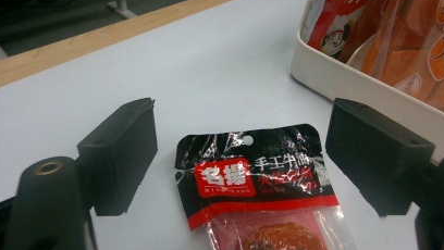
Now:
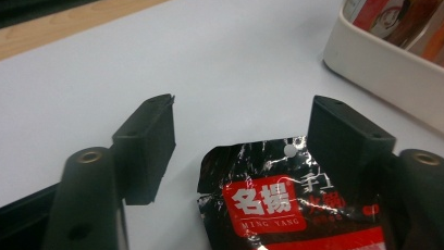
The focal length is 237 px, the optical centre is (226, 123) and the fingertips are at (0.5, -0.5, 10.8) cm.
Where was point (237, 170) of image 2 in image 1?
[205, 153]
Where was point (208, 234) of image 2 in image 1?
[180, 195]
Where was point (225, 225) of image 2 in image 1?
[193, 190]
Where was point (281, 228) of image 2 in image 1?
[235, 194]
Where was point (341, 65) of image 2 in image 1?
[303, 77]
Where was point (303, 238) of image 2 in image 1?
[251, 201]
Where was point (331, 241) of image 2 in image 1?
[274, 204]
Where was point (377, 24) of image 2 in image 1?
[326, 43]
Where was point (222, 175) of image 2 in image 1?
[194, 157]
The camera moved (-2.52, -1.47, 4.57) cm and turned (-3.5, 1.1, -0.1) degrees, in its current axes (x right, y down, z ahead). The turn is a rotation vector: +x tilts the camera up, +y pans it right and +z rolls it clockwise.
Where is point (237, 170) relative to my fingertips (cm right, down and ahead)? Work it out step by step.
Match in image 1: (205, 153)
Lens distortion: small
Without the rotation = (205, 153) rotated by (3.5, -1.1, 0.1) degrees = (201, 138)
Disparity in x = 201 - 237 = -36 px
Pixels from centre = 201 - 226 = -25 px
Depth = (focal length * move right - pixels from centre * move ahead) / disparity = (237 * (-2.52) - (-25) * 4.57) / (-36) = (-597.24 - (-114.25)) / (-36) = -482.99 / (-36) = 13.4 cm
Right of the camera = (x - centre x) * depth / focal length = (237 - 226) * 13.4 / 237 = 0.6 cm
Down from the camera = (y - centre y) * depth / focal length = (170 - 123) * 13.4 / 237 = 2.7 cm
From the fingertips = (right, down, depth) - fingertips = (0.6, 2.7, 13.4) - (0.5, -0.5, 10.8) = (0.1, 3.2, 2.6) cm
Between the fingers? no
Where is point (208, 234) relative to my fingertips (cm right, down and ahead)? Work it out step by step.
Match in image 1: (180, 195)
Lens distortion: small
Without the rotation = (180, 195) rotated by (3.5, -1.1, 0.1) degrees = (176, 180)
Disparity in y = 180 - 234 = -54 px
Pixels from centre = 180 - 123 = 57 px
Depth = (focal length * move down - pixels from centre * move ahead) / disparity = (237 * (-1.47) - 57 * 4.57) / (-54) = (-348.39 - 260.49) / (-54) = -608.88 / (-54) = 11.3 cm
Right of the camera = (x - centre x) * depth / focal length = (208 - 226) * 11.3 / 237 = -0.9 cm
Down from the camera = (y - centre y) * depth / focal length = (234 - 123) * 11.3 / 237 = 5.3 cm
From the fingertips = (right, down, depth) - fingertips = (-0.9, 5.3, 11.3) - (0.5, -0.5, 10.8) = (-1.4, 5.8, 0.5) cm
Between the fingers? no
